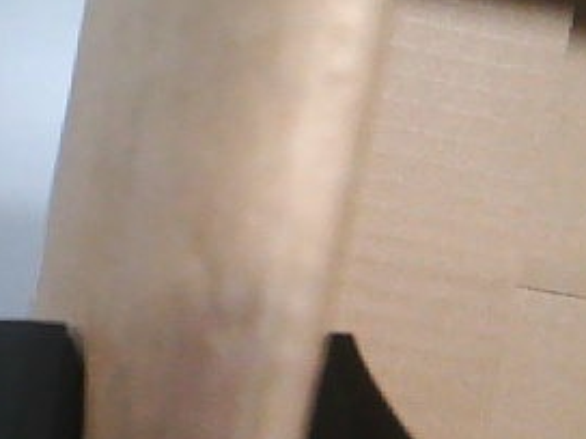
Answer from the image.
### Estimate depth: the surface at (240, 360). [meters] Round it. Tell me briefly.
I'd say 0.07 meters.

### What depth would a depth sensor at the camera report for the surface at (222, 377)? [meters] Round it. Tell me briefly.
It's about 0.07 meters away.

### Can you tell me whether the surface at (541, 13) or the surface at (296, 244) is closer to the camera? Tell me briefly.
The surface at (296, 244) is nearer.

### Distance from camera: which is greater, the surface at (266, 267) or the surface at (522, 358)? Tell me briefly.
The surface at (522, 358) sits farther back.

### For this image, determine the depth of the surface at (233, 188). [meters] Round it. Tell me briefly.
It's roughly 0.07 meters from the lens.

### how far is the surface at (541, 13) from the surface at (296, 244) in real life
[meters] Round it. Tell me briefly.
That's roughly 0.29 meters.

